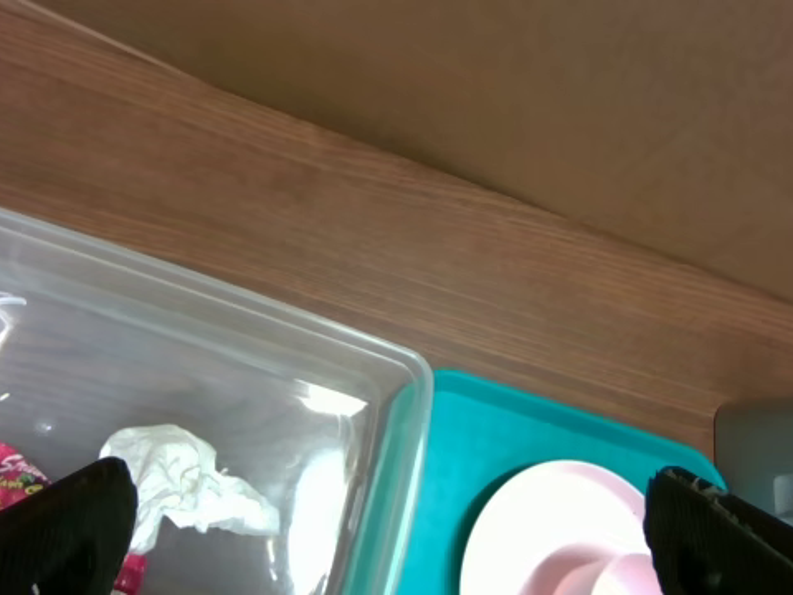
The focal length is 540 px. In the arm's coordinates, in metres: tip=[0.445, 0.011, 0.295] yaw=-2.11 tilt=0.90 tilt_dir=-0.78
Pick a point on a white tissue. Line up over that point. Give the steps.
White tissue: pixel (187, 493)
Where the gripper would land: (264, 518)
Gap right in the image: about -0.048 m
Gap up in the image: about 0.012 m
Image right, in the arm's axes = (cos(yaw), sin(yaw)) = (cos(-2.11), sin(-2.11)) = (-0.513, -0.858)
Image up, in the arm's axes = (-sin(yaw), cos(yaw)) = (0.858, -0.513)
Move = gap right * image right + gap up * image up = -0.048 * (-0.513, -0.858) + 0.012 * (0.858, -0.513) = (0.035, 0.035) m
Goal = tip + move = (0.445, 0.011) + (0.035, 0.035) = (0.480, 0.046) m
Length of the move = sqrt(0.035^2 + 0.035^2) = 0.049 m
Lined up to begin with (within 0.02 m)? 0.049 >= 0.02, so no
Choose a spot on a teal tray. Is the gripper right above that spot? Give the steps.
Teal tray: pixel (503, 430)
Where the gripper would land: (264, 518)
Gap right in the image: about 0.182 m
Gap up in the image: about 0.069 m
Image right, in the arm's axes = (cos(yaw), sin(yaw)) = (cos(-2.11), sin(-2.11)) = (-0.513, -0.858)
Image up, in the arm's axes = (-sin(yaw), cos(yaw)) = (0.858, -0.513)
Move = gap right * image right + gap up * image up = 0.182 * (-0.513, -0.858) + 0.069 * (0.858, -0.513) = (-0.034, -0.192) m
Goal = tip + move = (0.445, 0.011) + (-0.034, -0.192) = (0.411, -0.181) m
Length of the move = sqrt((-0.034)^2 + (-0.192)^2) = 0.195 m
Lined up (within 0.02 m)? 0.195 >= 0.02, so no
